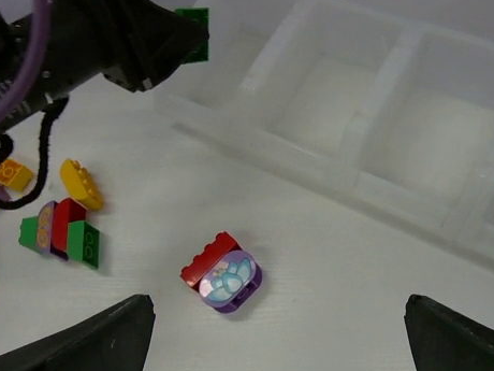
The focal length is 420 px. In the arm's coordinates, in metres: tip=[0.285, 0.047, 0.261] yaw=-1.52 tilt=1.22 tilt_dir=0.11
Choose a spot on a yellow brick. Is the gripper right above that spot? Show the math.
Yellow brick: pixel (78, 182)
Where the gripper would land: (324, 365)
Gap right in the picture ≈ -0.264 m
Gap up in the picture ≈ 0.198 m
Picture right, in the arm's axes = (cos(yaw), sin(yaw)) = (cos(-1.52), sin(-1.52)) = (0.051, -0.999)
Picture up, in the arm's axes = (-sin(yaw), cos(yaw)) = (0.999, 0.051)
Move = gap right × picture right + gap up × picture up = -0.264 × (0.051, -0.999) + 0.198 × (0.999, 0.051) = (0.184, 0.274) m
Goal = tip + move = (0.285, 0.047) + (0.184, 0.274) = (0.469, 0.321) m
Distance to move = √(0.184² + 0.274²) = 0.330 m
Lined up (within 0.02 m)? 0.330 ≥ 0.02, so no
